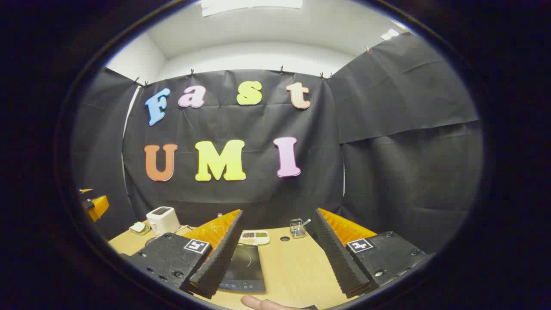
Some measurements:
Measured from the camera, the farther of pixel (373, 187) and pixel (333, 253) is pixel (373, 187).
When pixel (192, 139) and pixel (273, 85) are compared by camera distance, the farther is pixel (273, 85).
The distance separating pixel (373, 187) and pixel (174, 115) is roughly 154.2 centimeters.
Pixel (174, 115) has a depth from the camera of 81.5 centimeters.
Going straight from pixel (329, 126) to pixel (192, 139) covers 107.4 centimeters.
The distance of pixel (333, 253) from pixel (162, 118) is about 125.8 centimeters.
